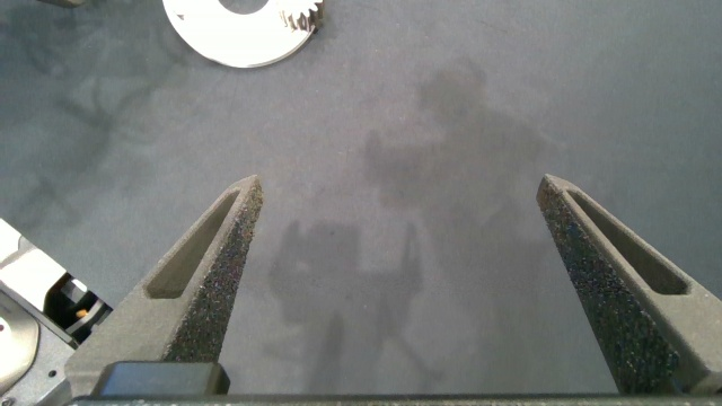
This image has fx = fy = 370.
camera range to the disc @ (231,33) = 31 centimetres
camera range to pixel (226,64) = 32 centimetres
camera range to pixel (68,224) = 31 centimetres
